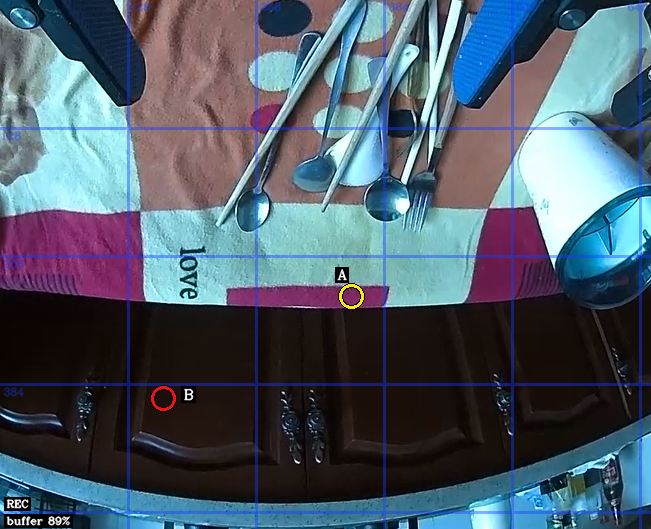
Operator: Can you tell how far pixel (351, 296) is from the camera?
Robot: 39.9 cm
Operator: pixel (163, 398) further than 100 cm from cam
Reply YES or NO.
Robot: NO
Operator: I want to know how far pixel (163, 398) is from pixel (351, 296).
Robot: 49.5 cm
